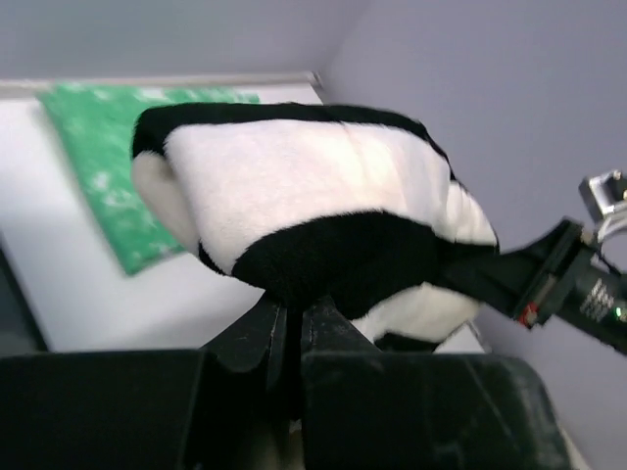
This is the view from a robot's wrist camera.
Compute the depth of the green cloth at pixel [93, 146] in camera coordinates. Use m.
about 0.496m
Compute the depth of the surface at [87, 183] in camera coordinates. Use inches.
about 18.7in
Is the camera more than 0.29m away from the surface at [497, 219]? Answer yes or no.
yes
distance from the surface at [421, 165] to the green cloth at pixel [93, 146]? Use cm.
about 45.3cm
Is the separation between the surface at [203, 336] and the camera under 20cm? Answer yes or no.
no
